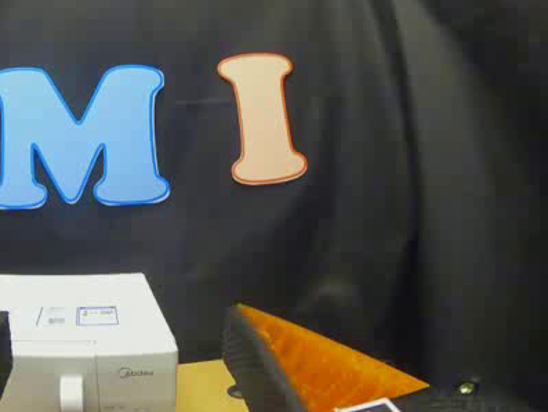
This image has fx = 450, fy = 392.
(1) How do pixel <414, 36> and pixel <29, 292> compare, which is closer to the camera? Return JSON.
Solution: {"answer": "pixel <29, 292>"}
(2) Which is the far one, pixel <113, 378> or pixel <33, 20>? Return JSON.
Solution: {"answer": "pixel <33, 20>"}
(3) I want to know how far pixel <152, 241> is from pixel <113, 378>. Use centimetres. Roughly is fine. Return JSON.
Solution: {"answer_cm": 47}
